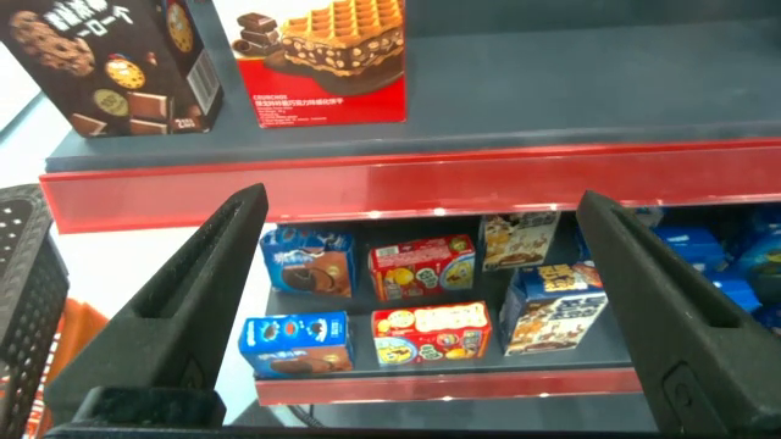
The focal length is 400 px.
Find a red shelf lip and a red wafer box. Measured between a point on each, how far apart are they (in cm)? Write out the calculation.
Red shelf lip: at (696, 172), depth ≈ 23.6 cm
Red wafer box: at (421, 267), depth ≈ 55.9 cm
Difference in the image plane ≈ 16.7 cm
Depth difference = 55.9 - 23.6 = 32.3 cm
Total distance = sqrt(difference in the image plane^2 + depth difference^2) = sqrt(16.7^2 + 32.3^2) = 36.4 cm
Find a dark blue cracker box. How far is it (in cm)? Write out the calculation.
Location: (294, 345)
Opposite edges: (239, 349), (349, 342)
Apparent size = sqrt((349 - 239)^2 + (349 - 342)^2) = 110 px
Actual size ≈ 13.3 cm
Distance = focal length * actual size / apparent size = 400 * 13.3 / 110 = 48.4 cm
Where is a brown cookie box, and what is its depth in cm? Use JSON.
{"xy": [112, 55], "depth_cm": 21.1}
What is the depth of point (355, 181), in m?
0.236
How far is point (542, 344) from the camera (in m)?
0.517
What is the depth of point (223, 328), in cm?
9.7
